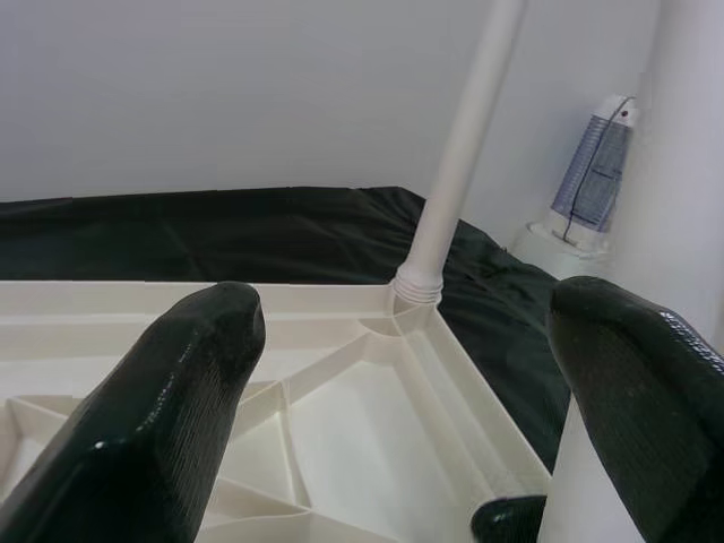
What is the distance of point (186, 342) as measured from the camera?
0.069m

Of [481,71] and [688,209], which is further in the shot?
[481,71]

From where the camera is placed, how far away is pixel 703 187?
0.452 ft

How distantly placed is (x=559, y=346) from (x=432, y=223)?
14.24 inches

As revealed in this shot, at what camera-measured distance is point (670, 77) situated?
14.4 centimetres

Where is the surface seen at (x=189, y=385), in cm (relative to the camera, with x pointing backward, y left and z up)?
(-6.4, 2.4, -1.5)

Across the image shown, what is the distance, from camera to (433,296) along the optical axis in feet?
1.549

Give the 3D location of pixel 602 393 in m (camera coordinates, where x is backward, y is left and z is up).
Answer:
(-0.081, -0.041, -0.021)

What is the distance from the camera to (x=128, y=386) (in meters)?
0.061

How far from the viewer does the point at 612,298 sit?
0.273 feet

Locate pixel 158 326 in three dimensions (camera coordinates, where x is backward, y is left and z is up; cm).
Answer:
(-7.5, 3.4, -0.8)

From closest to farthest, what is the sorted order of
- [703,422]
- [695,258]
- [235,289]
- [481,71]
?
[703,422], [235,289], [695,258], [481,71]

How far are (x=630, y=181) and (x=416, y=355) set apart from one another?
0.959ft

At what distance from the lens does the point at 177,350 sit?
0.067 m

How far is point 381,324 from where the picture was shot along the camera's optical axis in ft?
1.452

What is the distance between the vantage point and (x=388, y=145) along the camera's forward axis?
0.818 metres

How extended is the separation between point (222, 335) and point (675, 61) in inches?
6.12

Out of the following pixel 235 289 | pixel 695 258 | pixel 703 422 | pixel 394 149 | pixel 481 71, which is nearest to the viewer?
pixel 703 422

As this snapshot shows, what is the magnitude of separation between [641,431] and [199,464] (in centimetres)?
6.6

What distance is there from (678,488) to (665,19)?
14.6 centimetres

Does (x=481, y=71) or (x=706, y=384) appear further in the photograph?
(x=481, y=71)

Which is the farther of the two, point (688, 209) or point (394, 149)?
point (394, 149)

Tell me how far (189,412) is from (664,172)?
0.489 feet
